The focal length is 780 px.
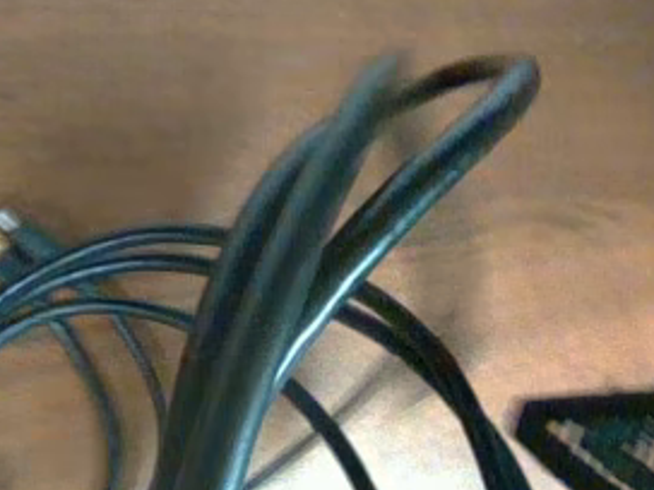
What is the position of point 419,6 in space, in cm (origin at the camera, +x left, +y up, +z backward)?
(-5.5, 14.9, -51.6)

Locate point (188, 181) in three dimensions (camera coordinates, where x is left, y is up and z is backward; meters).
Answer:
(0.068, 0.031, -0.378)

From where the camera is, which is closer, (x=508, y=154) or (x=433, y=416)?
(x=433, y=416)

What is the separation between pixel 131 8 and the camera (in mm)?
381

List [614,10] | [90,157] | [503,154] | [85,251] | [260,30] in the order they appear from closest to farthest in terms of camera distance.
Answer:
[85,251], [90,157], [260,30], [503,154], [614,10]

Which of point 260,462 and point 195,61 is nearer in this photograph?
point 260,462

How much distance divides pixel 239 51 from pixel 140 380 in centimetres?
18.4

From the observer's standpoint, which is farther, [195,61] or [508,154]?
[508,154]

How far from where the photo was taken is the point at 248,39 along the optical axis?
0.424 m

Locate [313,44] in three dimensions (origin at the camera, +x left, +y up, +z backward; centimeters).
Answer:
(1.0, 11.2, -45.2)

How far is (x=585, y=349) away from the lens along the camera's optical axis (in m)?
0.536

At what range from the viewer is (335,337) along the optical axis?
41.1cm

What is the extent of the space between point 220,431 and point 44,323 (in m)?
0.246

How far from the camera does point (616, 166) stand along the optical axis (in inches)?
23.98

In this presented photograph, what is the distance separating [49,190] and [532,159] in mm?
336

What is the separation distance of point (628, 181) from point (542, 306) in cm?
15.0

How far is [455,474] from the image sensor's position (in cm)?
44.1

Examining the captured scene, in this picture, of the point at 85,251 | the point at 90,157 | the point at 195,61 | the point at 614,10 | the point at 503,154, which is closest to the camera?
the point at 85,251

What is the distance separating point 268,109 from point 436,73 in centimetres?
11.8

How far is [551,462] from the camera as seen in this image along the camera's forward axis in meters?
0.287

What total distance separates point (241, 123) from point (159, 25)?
6.4 cm

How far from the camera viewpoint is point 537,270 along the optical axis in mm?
525

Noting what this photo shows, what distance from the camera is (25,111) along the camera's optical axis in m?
0.333
